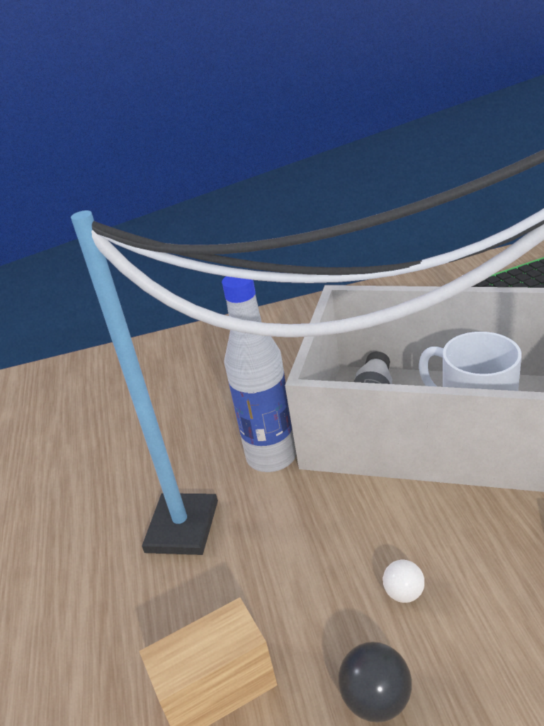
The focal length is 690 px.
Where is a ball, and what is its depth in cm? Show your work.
Location: (403, 581)
Edges: (403, 560), (403, 602)
Span in the image = 602 − 560 = 42 px
Actual span ≈ 3.5 cm
Depth = focal length × actual span / span in the image = 690 × 3.5 / 42 = 57.5 cm
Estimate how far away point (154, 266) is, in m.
3.011
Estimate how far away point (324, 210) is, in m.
3.234
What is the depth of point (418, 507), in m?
0.705
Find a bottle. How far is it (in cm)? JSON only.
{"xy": [257, 385], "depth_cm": 70.4}
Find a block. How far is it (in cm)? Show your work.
Location: (210, 666)
Edges: (157, 697), (264, 639)
Span in the image = √((264 − 157)² + (697 − 639)²) = 122 px
Actual span ≈ 8.9 cm
Depth = focal length × actual span / span in the image = 690 × 8.9 / 122 = 50.3 cm
